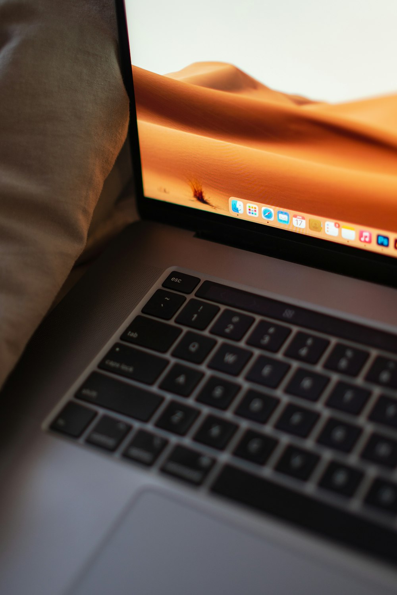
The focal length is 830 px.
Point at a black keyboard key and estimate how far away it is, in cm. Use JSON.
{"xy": [119, 397], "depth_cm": 39.3}
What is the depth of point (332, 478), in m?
0.35
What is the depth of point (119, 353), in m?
0.41
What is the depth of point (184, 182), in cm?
45.6
